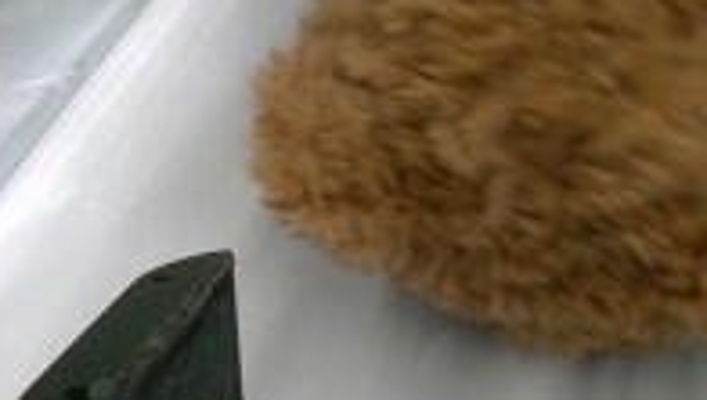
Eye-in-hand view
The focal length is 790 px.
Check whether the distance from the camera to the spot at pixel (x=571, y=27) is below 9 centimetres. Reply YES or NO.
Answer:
NO
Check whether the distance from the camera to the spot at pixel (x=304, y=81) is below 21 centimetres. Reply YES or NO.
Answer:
YES
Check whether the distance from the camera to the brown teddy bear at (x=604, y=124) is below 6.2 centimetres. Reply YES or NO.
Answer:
NO
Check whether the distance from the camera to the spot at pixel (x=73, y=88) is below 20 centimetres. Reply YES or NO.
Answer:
NO
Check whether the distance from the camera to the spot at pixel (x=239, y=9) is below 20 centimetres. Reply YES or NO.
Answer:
NO
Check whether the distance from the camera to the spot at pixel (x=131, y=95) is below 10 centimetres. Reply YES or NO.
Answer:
NO
